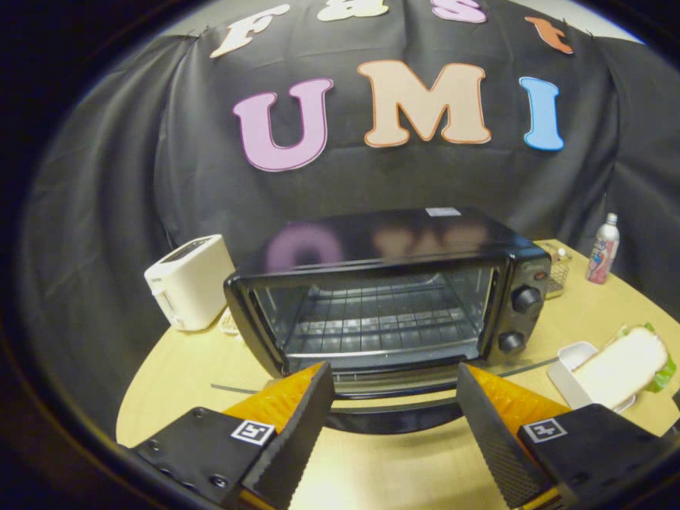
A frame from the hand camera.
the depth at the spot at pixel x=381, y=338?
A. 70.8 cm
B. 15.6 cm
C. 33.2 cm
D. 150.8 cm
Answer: C
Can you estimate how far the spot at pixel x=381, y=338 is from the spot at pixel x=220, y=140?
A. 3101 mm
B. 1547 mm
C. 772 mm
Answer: C
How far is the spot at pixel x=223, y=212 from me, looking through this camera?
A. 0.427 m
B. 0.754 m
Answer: B
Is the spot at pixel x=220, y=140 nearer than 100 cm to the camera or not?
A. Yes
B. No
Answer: A
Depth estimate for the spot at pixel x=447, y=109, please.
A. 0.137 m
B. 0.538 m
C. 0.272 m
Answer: B
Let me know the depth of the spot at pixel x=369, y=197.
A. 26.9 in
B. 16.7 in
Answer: A
